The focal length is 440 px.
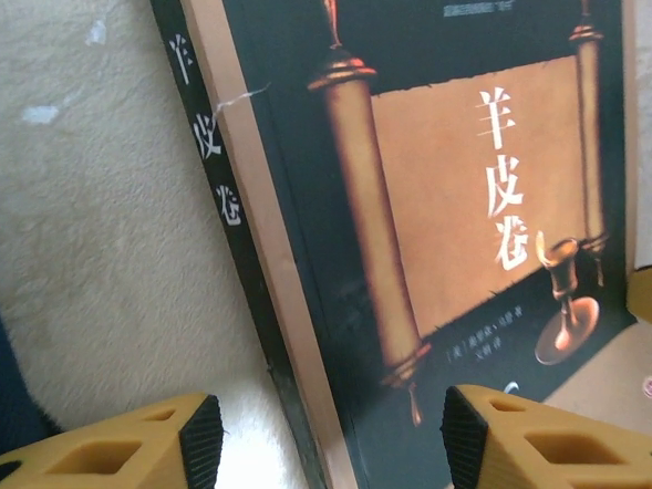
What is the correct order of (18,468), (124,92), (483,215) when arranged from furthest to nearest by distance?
(483,215) > (124,92) > (18,468)

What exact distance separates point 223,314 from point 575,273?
12.4cm

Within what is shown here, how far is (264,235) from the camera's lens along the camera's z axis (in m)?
0.088

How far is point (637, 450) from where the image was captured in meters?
0.063

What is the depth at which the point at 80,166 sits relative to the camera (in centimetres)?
8.3

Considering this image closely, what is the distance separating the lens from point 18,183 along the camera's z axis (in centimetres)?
7.8

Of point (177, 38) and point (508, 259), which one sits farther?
point (508, 259)

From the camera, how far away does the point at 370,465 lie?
0.351 feet

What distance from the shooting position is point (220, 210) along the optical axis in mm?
96

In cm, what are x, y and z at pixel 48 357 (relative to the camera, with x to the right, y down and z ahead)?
(-5.3, 2.2, 8.1)

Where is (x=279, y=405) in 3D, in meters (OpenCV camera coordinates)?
(-0.012, 0.040, 0.108)

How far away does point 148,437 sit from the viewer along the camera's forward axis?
0.070 meters

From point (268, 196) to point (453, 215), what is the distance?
0.189 ft

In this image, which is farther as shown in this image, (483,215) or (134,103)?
(483,215)

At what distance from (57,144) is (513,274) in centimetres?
12.6

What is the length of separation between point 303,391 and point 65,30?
0.086 meters

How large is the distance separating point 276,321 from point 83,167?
4.9 centimetres

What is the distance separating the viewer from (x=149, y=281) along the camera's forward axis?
91 millimetres

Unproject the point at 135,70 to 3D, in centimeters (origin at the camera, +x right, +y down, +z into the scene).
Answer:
(-3.9, -3.5, 8.8)

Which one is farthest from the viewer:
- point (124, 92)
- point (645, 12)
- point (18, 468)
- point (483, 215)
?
point (645, 12)

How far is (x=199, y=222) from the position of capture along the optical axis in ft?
0.314

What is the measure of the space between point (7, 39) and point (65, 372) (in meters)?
0.062
